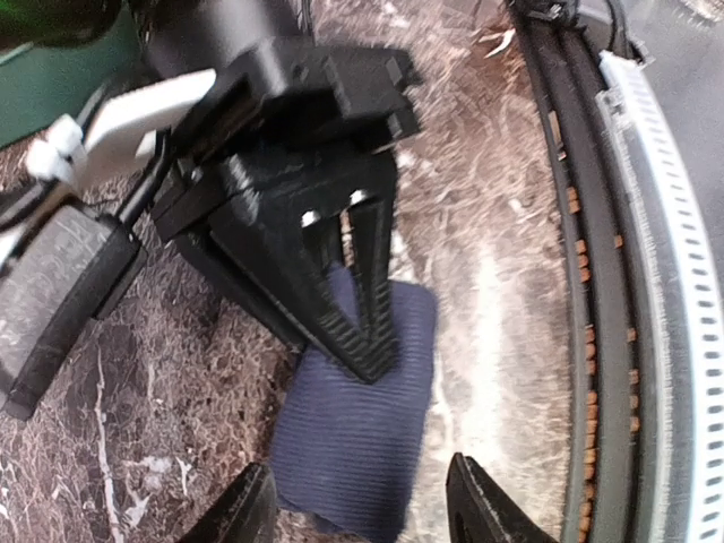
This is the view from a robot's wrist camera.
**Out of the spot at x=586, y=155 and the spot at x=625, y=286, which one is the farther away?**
the spot at x=586, y=155

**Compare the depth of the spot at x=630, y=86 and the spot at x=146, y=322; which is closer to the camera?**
the spot at x=146, y=322

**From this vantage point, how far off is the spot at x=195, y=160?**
10.3 cm

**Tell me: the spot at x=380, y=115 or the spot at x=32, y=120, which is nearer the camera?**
the spot at x=380, y=115

